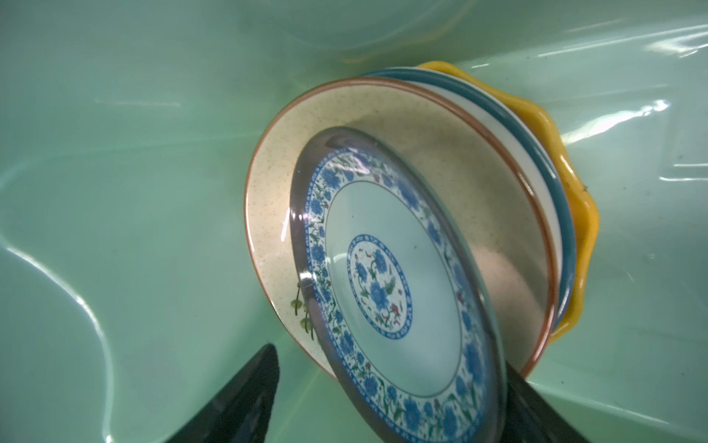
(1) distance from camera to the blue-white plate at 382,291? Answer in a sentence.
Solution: The blue-white plate at 382,291 sits about 14.3 centimetres away.
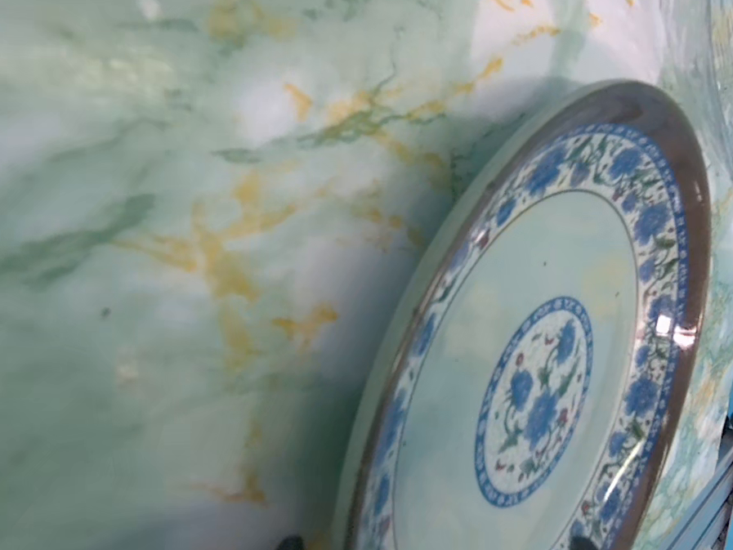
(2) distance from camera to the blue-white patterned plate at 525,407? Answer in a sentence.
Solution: The blue-white patterned plate at 525,407 sits about 13.5 centimetres away.
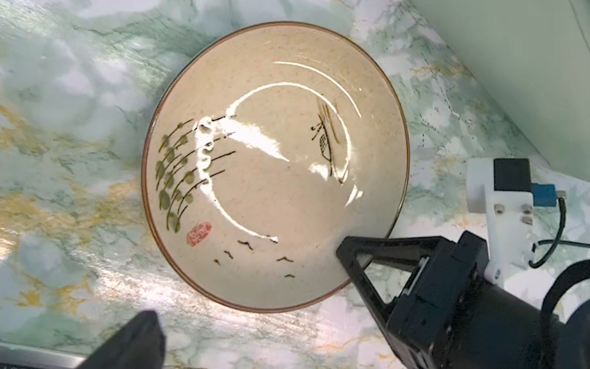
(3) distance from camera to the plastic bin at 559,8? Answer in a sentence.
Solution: The plastic bin at 559,8 sits about 21.0 centimetres away.
